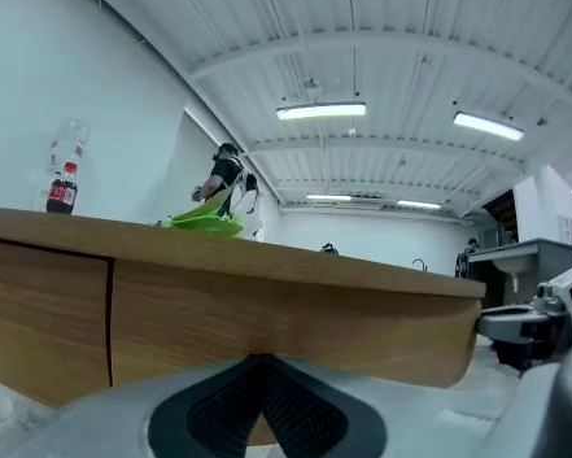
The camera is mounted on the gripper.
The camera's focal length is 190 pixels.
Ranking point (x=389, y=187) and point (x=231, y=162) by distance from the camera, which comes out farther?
Point (x=389, y=187)
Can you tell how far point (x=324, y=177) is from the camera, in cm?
510 cm
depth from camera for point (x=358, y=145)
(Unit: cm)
337 cm
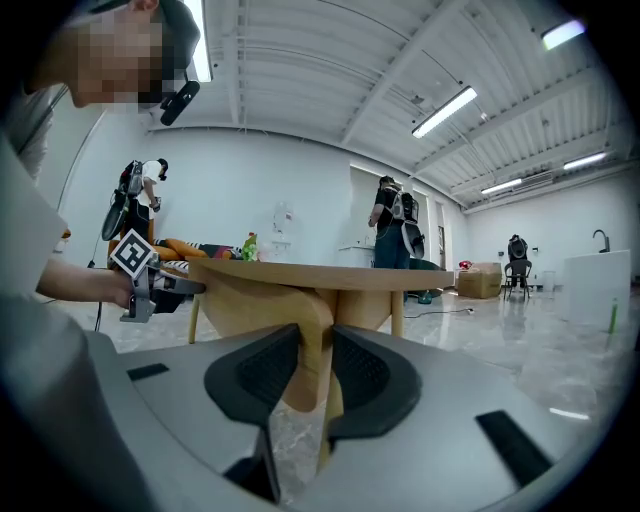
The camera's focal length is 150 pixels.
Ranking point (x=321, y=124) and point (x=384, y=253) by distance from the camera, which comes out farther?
Point (x=321, y=124)
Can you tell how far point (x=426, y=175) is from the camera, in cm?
318 cm
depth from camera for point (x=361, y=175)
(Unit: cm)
288 cm
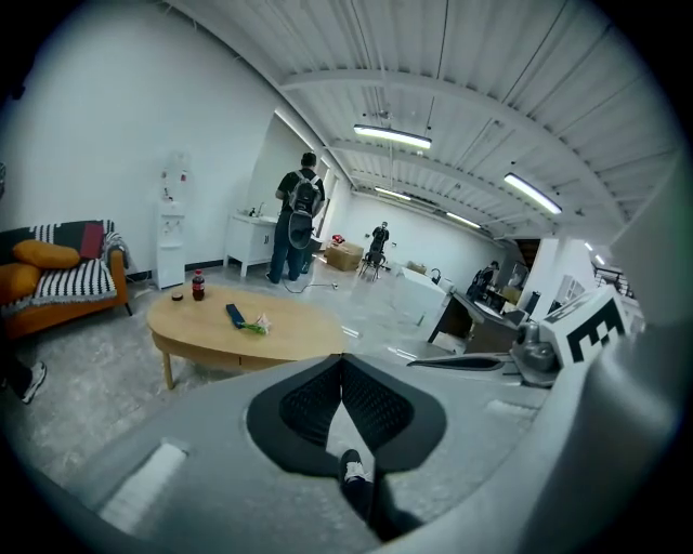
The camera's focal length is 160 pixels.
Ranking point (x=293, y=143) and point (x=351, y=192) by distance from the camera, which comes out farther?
Point (x=351, y=192)
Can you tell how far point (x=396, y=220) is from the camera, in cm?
514 cm
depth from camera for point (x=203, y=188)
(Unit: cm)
145 cm
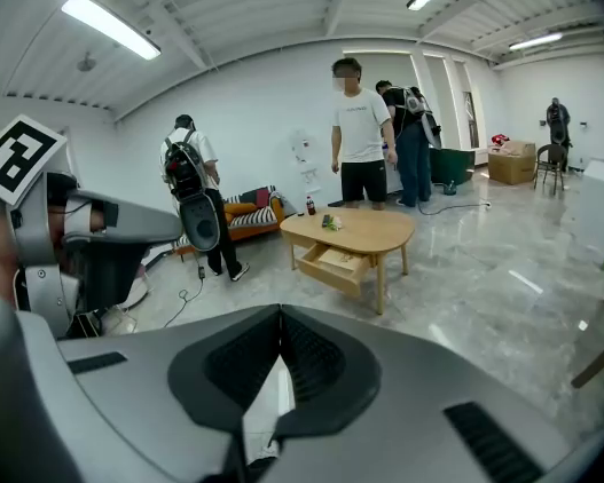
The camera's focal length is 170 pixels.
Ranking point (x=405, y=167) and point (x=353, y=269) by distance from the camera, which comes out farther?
Point (x=405, y=167)
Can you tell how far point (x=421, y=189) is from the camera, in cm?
210 cm
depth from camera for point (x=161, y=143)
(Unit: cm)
201 cm
